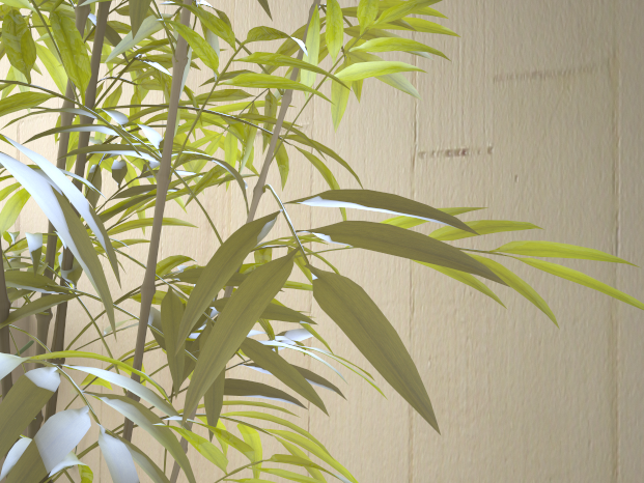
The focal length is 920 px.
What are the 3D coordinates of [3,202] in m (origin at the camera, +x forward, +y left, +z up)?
(1.96, 0.69, 0.08)

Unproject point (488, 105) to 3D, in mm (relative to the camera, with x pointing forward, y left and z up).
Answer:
(1051, -189, 155)

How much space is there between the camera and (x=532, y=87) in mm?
1011

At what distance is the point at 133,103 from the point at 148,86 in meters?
0.02

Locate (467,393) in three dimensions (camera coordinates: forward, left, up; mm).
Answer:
(1073, -166, -174)

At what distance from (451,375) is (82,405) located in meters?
0.87

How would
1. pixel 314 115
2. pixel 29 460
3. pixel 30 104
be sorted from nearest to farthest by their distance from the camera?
pixel 29 460 < pixel 30 104 < pixel 314 115

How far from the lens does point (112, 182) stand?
1.64 meters

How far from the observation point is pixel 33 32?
187cm

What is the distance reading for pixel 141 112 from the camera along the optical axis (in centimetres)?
83

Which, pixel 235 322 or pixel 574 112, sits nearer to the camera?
pixel 235 322

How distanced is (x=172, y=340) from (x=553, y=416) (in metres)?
0.51

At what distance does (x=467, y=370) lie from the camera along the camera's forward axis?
1073mm

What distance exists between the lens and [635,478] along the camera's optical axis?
928 millimetres

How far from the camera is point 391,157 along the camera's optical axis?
3.80 ft

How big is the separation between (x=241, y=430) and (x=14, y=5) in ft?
1.51

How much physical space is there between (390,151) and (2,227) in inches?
21.3

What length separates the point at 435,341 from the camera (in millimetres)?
1107

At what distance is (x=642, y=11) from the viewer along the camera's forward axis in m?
0.92

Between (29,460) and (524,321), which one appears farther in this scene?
(524,321)

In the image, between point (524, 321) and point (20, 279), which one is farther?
point (524, 321)

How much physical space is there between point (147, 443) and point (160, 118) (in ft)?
2.74

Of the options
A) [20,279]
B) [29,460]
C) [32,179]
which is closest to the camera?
[32,179]
